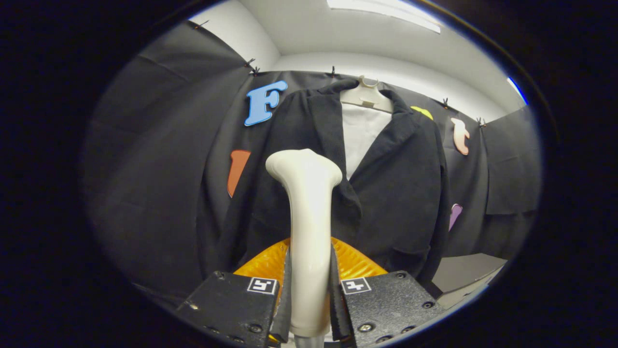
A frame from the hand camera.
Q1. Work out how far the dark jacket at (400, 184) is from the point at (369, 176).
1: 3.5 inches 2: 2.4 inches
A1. 2

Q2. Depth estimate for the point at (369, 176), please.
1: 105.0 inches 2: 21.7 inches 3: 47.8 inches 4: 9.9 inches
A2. 4

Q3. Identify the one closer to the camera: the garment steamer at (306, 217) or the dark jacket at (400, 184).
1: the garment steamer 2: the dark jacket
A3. 1

